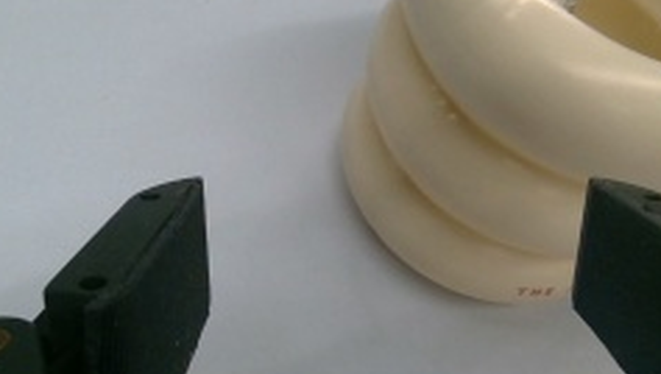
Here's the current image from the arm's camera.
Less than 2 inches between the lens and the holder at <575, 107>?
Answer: no
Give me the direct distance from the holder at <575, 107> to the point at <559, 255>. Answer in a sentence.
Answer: It's about 2.1 inches.
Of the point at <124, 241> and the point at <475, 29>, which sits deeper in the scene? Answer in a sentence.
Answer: I'd go with the point at <475, 29>.
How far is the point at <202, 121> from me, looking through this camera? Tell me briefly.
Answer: About 8.2 inches.
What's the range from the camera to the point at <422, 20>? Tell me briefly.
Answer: Maybe 5.5 inches.
